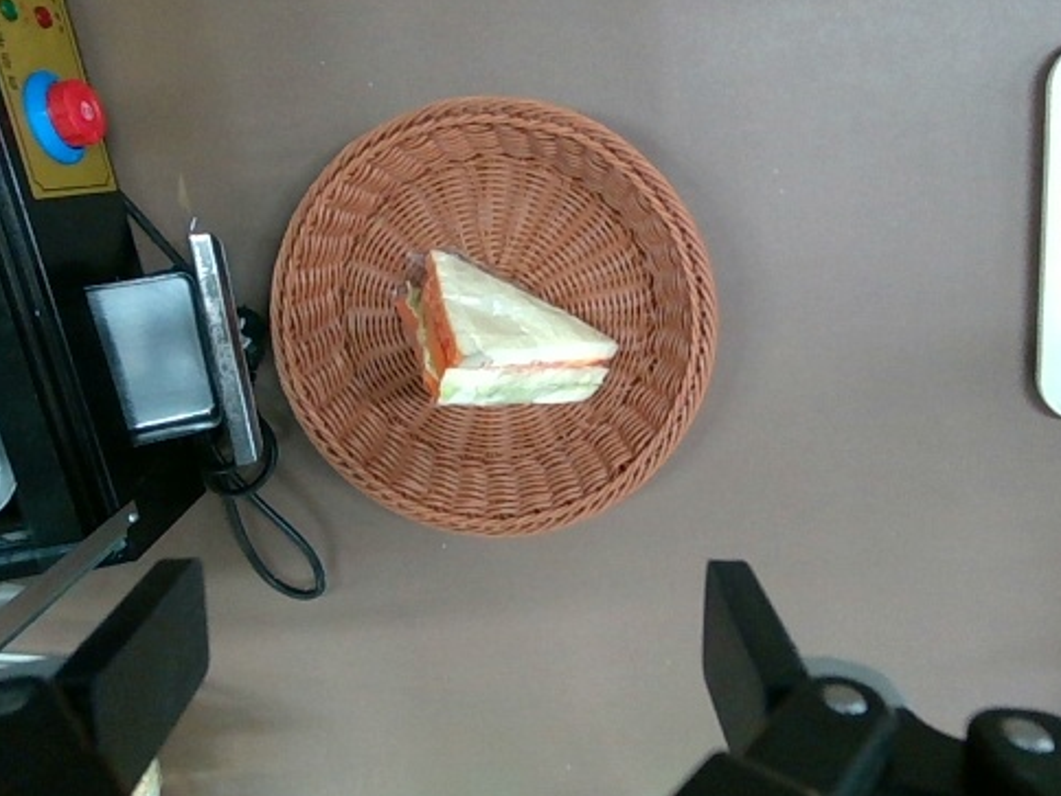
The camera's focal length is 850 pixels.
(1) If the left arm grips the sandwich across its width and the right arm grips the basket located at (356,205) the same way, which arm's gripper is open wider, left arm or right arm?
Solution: right arm
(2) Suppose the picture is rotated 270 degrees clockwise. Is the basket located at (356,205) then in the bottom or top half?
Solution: bottom
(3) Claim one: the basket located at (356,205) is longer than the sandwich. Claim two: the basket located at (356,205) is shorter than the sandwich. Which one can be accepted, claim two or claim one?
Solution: claim one
